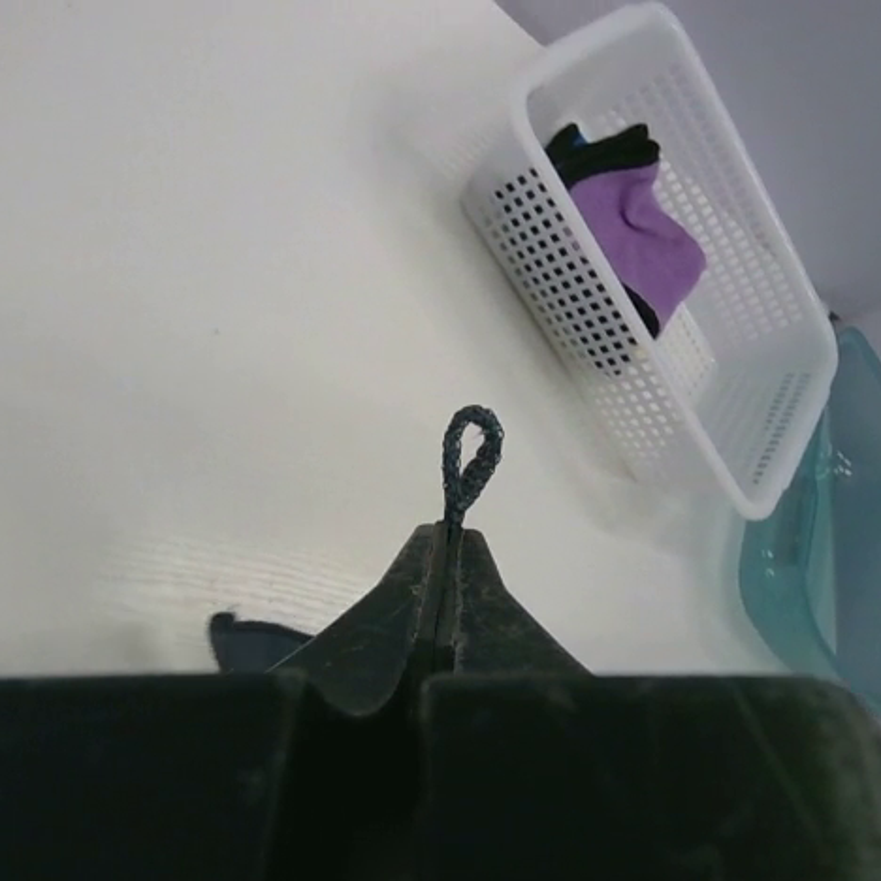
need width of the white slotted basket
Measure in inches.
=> approximately 13.5 inches
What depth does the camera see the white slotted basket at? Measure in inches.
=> approximately 26.7 inches
